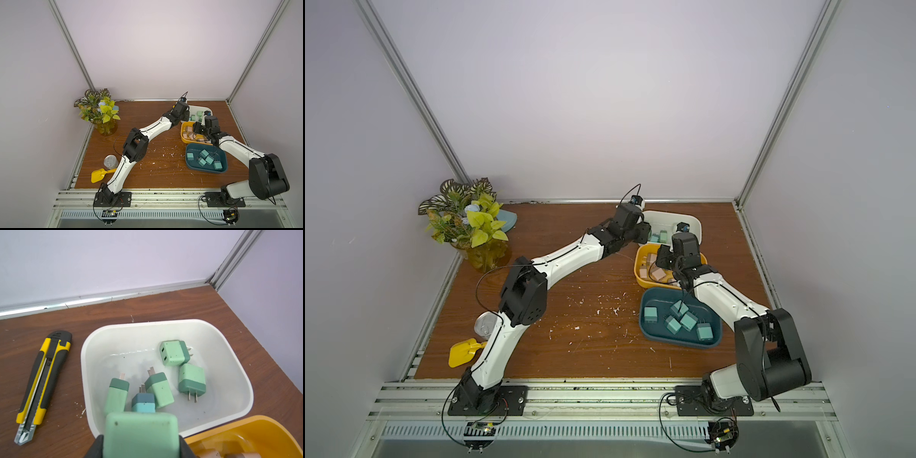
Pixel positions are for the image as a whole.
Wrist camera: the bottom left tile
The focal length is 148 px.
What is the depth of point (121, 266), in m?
0.316
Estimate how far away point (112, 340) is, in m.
0.237
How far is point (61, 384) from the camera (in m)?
0.232
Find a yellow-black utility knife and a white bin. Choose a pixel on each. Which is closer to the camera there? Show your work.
Yellow-black utility knife: at (45, 377), depth: about 21.8 cm
White bin: at (86, 347), depth: about 19.6 cm
Depths: 19.6 < 21.8
Closer: white bin
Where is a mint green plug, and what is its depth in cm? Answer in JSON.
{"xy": [141, 427], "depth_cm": 7.3}
